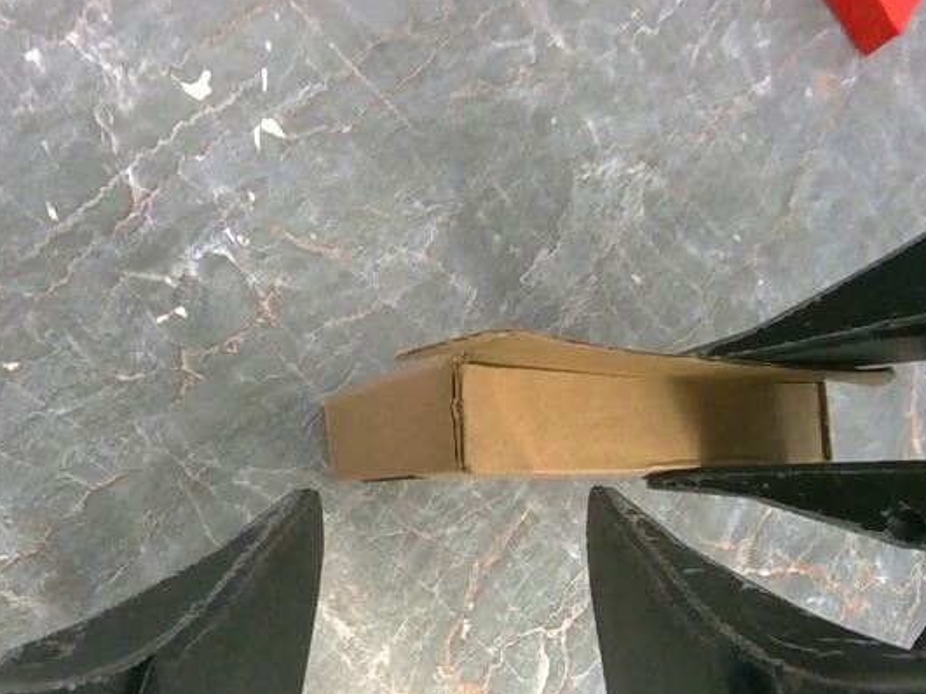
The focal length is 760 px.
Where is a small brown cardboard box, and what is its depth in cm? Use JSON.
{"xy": [508, 401], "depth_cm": 17.6}
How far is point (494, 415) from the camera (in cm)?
17.3
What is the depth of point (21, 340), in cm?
20.1
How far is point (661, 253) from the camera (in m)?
0.330
